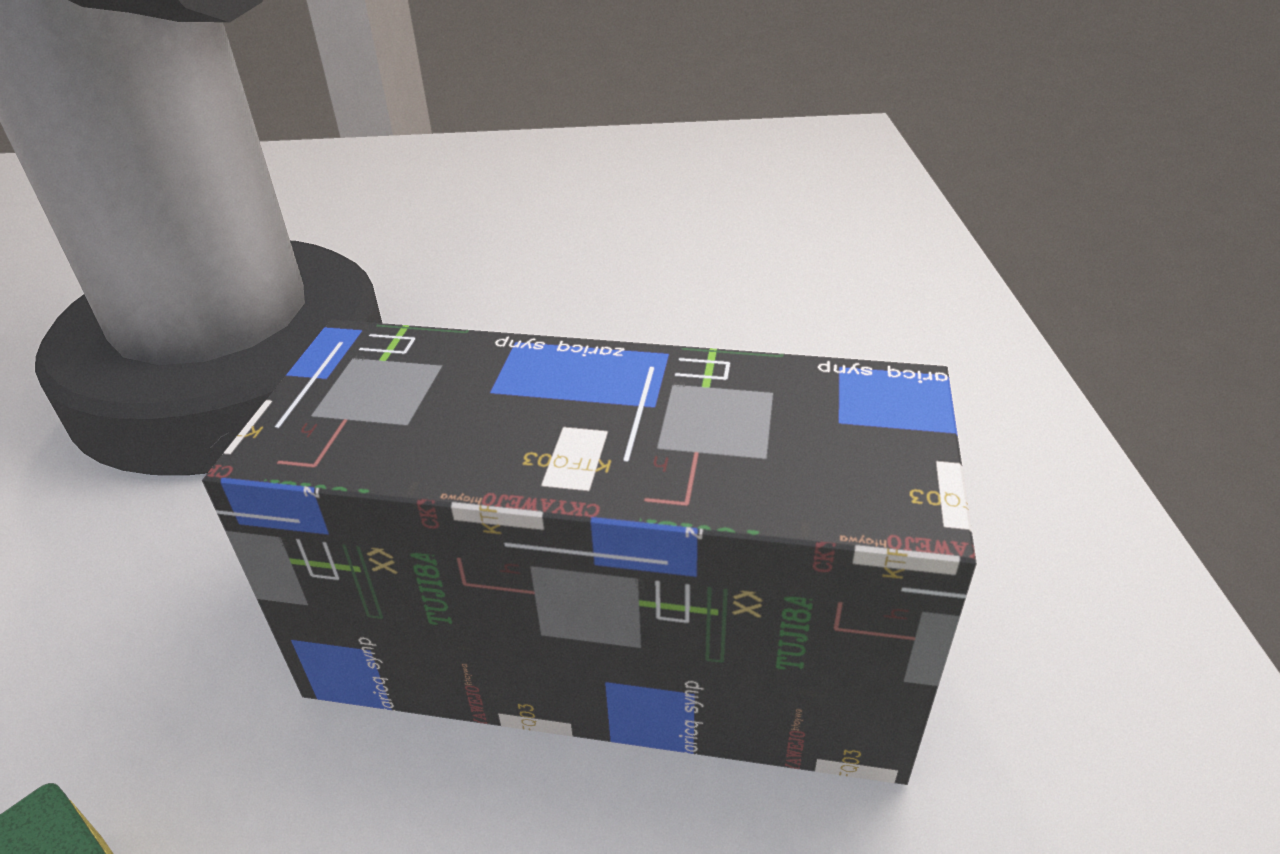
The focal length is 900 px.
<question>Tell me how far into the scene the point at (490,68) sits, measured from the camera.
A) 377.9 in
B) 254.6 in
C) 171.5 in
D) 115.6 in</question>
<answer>D</answer>
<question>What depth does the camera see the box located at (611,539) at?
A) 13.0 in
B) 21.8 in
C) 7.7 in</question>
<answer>C</answer>
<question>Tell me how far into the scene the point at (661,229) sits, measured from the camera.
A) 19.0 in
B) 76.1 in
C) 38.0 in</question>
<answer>A</answer>
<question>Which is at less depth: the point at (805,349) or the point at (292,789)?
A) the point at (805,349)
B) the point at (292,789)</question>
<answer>B</answer>
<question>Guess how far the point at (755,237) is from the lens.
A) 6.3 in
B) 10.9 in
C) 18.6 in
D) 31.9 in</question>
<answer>C</answer>
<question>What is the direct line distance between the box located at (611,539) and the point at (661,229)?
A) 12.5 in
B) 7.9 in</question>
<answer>A</answer>
